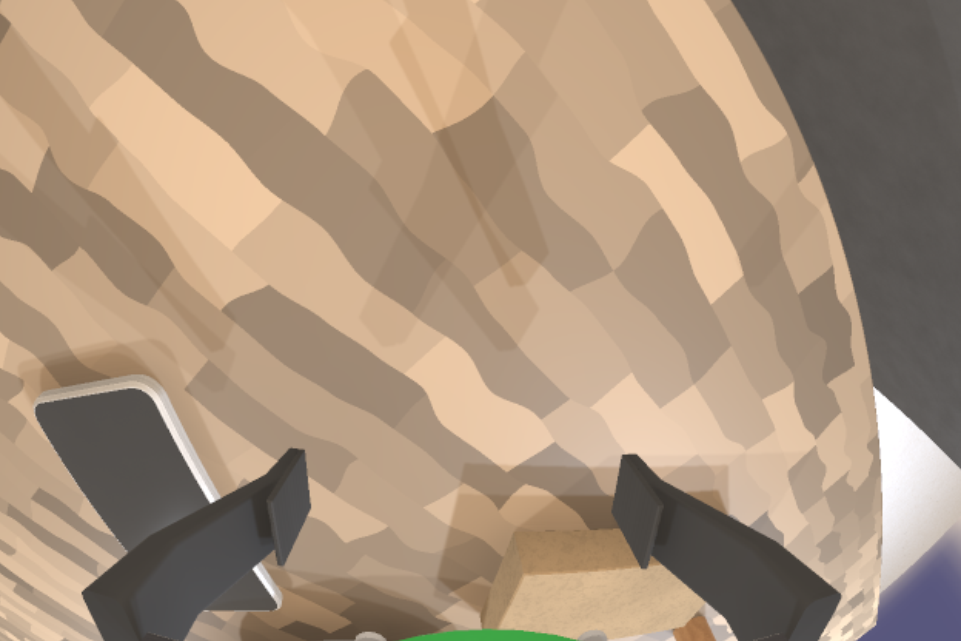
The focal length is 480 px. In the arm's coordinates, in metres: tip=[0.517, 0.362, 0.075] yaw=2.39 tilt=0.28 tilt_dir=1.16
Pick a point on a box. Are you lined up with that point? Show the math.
Box: at (584, 587)
Going straight down, the gripper lands at: (455, 432)
Error right in the image ≈ 0.060 m
Error up in the image ≈ -0.079 m
Image right, in the arm's axes = (cos(yaw), sin(yaw)) = (cos(2.39), sin(2.39)) = (-0.731, 0.683)
Image up, in the arm's axes = (-sin(yaw), cos(yaw)) = (-0.683, -0.731)
Move = error right × image right + error up × image up = 0.060 × (-0.731, 0.683) + (-0.079) × (-0.683, -0.731) = (0.010, 0.099) m
Goal = tip + move = (0.517, 0.362) + (0.010, 0.099) = (0.527, 0.461) m
Distance to move = √(0.010² + 0.099²) = 0.100 m
Lined up (within 0.02 m)? 0.100 ≥ 0.02, so no
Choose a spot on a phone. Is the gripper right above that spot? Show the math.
Phone: at (139, 467)
Going straight down, the gripper lands at: (455, 432)
Error right in the image ≈ -0.131 m
Error up in the image ≈ -0.011 m
Image right, in the arm's axes = (cos(yaw), sin(yaw)) = (cos(2.39), sin(2.39)) = (-0.731, 0.683)
Image up, in the arm's axes = (-sin(yaw), cos(yaw)) = (-0.683, -0.731)
Move = error right × image right + error up × image up = -0.131 × (-0.731, 0.683) + (-0.011) × (-0.683, -0.731) = (0.103, -0.081) m
Goal = tip + move = (0.517, 0.362) + (0.103, -0.081) = (0.620, 0.281) m
Distance to move = √(0.103² + (-0.081)²) = 0.131 m
Lined up (within 0.02 m)? 0.131 ≥ 0.02, so no
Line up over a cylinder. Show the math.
Cylinder: at (695, 637)
Going straight down, the gripper lands at: (455, 432)
Error right in the image ≈ 0.184 m
Error up in the image ≈ -0.204 m
Image right, in the arm's axes = (cos(yaw), sin(yaw)) = (cos(2.39), sin(2.39)) = (-0.731, 0.683)
Image up, in the arm's axes = (-sin(yaw), cos(yaw)) = (-0.683, -0.731)
Move = error right × image right + error up × image up = 0.184 × (-0.731, 0.683) + (-0.204) × (-0.683, -0.731) = (0.005, 0.275) m
Goal = tip + move = (0.517, 0.362) + (0.005, 0.275) = (0.522, 0.637) m
Distance to move = √(0.005² + 0.275²) = 0.275 m
Already lined up (within 0.02 m)? 0.275 ≥ 0.02, so no
